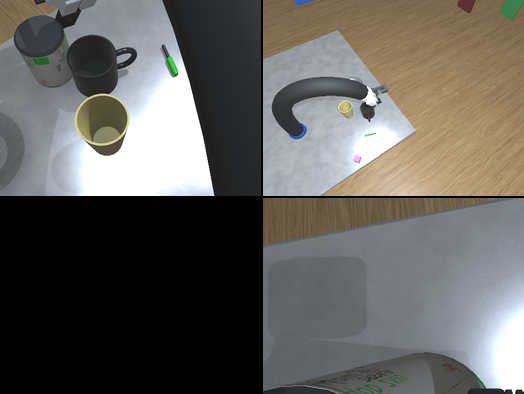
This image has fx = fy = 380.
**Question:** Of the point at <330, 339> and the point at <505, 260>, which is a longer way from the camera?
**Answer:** The point at <330, 339>.

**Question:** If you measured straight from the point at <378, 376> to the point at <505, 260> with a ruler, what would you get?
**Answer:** Roughly 3.8 inches.

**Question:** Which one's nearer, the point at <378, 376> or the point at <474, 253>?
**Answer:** The point at <378, 376>.

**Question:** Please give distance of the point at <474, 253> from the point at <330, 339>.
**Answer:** Roughly 3.6 inches.

